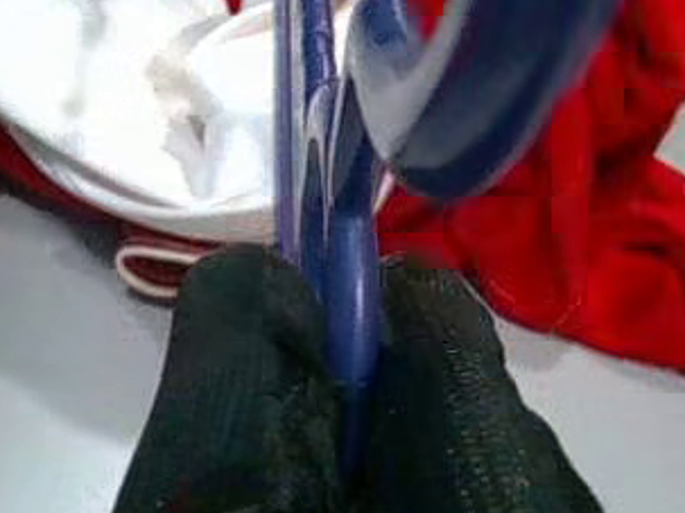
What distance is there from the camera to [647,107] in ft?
1.22

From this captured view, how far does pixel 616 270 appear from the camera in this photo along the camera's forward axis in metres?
0.38

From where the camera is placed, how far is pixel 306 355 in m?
0.07

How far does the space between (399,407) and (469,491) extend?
10 millimetres

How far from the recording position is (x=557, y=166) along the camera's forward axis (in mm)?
350

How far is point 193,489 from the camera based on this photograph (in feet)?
0.20

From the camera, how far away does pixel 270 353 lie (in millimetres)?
72

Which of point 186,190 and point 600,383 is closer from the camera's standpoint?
point 186,190

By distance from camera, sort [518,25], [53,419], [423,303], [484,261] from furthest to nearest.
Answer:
[484,261] → [53,419] → [423,303] → [518,25]

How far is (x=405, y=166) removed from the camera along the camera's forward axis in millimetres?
61

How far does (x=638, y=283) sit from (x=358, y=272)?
12.75 inches

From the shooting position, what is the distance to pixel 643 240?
15.44 inches

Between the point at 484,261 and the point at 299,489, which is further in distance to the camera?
the point at 484,261

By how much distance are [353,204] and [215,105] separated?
0.583ft

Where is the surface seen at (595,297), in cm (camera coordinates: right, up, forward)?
(10.1, -1.6, 38.2)

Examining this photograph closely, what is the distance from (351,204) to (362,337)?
0.047 feet

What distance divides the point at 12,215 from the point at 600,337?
23.5cm

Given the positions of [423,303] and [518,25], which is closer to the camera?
[518,25]

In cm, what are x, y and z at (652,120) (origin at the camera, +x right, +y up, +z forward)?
(12.2, 5.4, 37.5)

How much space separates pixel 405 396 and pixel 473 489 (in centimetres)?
1.1

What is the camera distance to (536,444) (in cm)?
6.9

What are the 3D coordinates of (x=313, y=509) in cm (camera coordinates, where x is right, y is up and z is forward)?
(-0.2, -1.7, 6.2)

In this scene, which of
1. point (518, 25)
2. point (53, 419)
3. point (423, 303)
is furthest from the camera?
point (53, 419)
